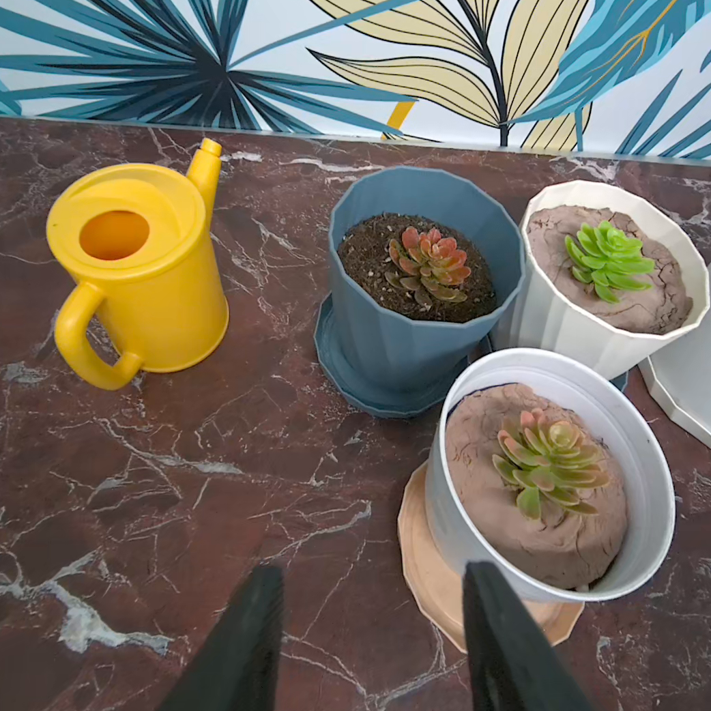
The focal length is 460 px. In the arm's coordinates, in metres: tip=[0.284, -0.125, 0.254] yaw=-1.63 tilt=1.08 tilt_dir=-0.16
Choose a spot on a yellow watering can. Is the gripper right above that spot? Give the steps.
Yellow watering can: pixel (129, 218)
Spot straight below the gripper: (305, 633)
Offset right in the picture ≈ -0.140 m
Offset up in the picture ≈ 0.214 m
Picture right, in the arm's axes = (cos(yaw), sin(yaw)) = (cos(-1.63), sin(-1.63)) = (-0.059, -0.998)
Picture up, in the arm's axes = (-sin(yaw), cos(yaw)) = (0.998, -0.059)
Move = offset right * picture right + offset up * picture up = -0.140 * (-0.059, -0.998) + 0.214 * (0.998, -0.059) = (0.222, 0.127) m
Goal = tip + move = (0.284, -0.125) + (0.222, 0.127) = (0.506, 0.002) m
Length of the move = sqrt(0.222^2 + 0.127^2) = 0.256 m
Lined up (within 0.02 m)? 0.256 >= 0.02, so no
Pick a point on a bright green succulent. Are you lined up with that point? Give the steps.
Bright green succulent: pixel (548, 466)
Spot straight below the gripper: (305, 633)
Offset right in the picture ≈ 0.120 m
Offset up in the picture ≈ 0.069 m
Picture right, in the arm's axes = (cos(yaw), sin(yaw)) = (cos(-1.63), sin(-1.63)) = (-0.059, -0.998)
Picture up, in the arm's axes = (-sin(yaw), cos(yaw)) = (0.998, -0.059)
Move = offset right * picture right + offset up * picture up = 0.120 * (-0.059, -0.998) + 0.069 * (0.998, -0.059) = (0.062, -0.124) m
Goal = tip + move = (0.284, -0.125) + (0.062, -0.124) = (0.346, -0.249) m
Length of the move = sqrt(0.062^2 + (-0.124)^2) = 0.139 m
Lined up (within 0.02 m)? 0.139 >= 0.02, so no
